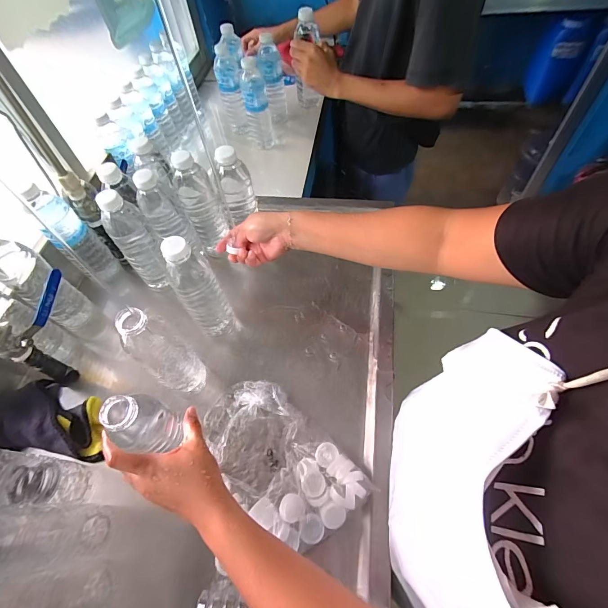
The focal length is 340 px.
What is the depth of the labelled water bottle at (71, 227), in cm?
60.2
